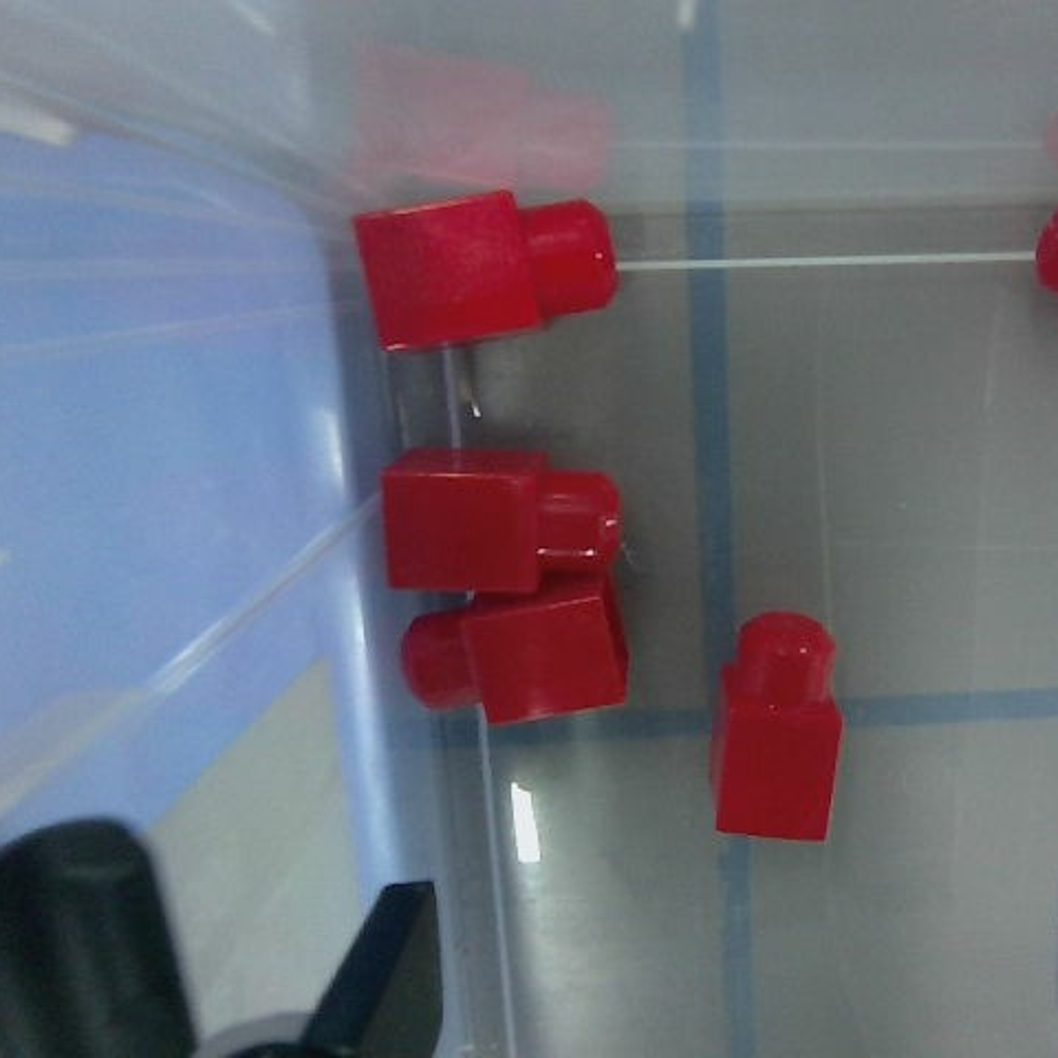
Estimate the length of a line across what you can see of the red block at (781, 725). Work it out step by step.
Real span ≈ 4.3 cm
Endpoints: (716, 718), (841, 732)
Apparent span = sqrt((841 - 716)^2 + (732 - 718)^2) = 126 px
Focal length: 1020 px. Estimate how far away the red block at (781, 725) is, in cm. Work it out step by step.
Distance from the camera = focal length * real span / apparent span = 1020 * 4.3 / 126 = 34.8 cm
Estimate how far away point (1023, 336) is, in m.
0.360
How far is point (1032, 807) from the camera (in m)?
0.411
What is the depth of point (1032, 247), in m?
0.350
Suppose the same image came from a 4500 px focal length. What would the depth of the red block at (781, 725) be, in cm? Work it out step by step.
Distance from the camera = focal length * real span / apparent span = 4500 * 4.3 / 126 = 153.6 cm
